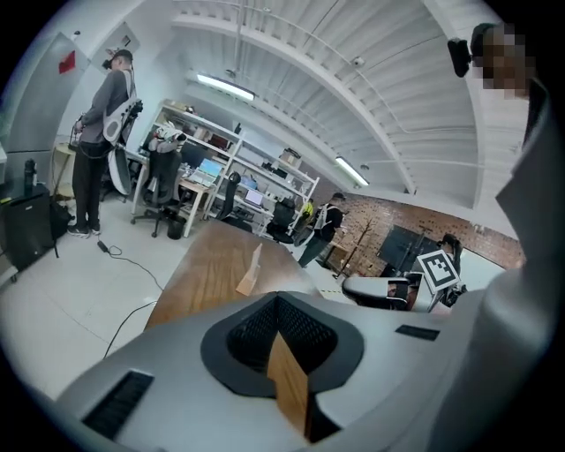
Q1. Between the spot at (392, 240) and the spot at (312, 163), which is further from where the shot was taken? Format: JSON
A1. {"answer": "spot at (312, 163)"}

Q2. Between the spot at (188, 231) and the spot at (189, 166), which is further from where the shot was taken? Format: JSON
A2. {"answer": "spot at (189, 166)"}

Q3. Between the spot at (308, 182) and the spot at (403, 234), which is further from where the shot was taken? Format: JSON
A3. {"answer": "spot at (308, 182)"}

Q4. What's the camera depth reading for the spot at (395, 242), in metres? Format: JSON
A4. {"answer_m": 2.03}

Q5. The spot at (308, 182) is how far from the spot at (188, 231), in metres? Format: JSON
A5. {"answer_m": 2.89}

